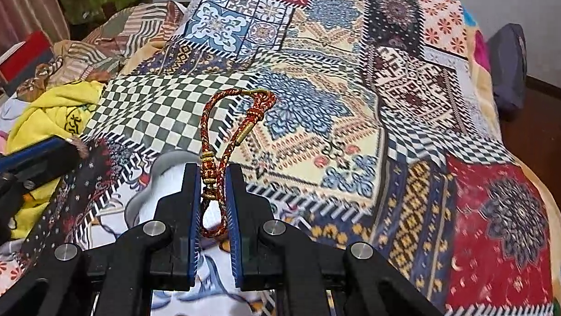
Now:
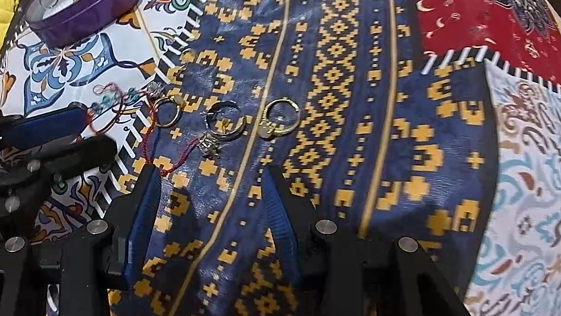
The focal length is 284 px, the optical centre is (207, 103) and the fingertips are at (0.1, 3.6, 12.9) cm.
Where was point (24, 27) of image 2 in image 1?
[110, 205]
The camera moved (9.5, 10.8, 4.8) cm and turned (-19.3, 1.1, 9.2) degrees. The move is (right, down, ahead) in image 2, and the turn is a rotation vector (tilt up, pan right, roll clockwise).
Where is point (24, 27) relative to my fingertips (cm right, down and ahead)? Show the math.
Match in image 1: (110, 205)
Lens distortion: too large to triangulate
Estimated depth ≈ 25.3 cm
Right of the camera ≈ -19.7 cm
Down from the camera ≈ -8.2 cm
Offset = (right, down, depth) - fingertips = (-19.7, -8.2, 25.3) - (0.1, 3.6, 12.9) = (-19.8, -11.8, 12.4) cm
Between the fingers? no
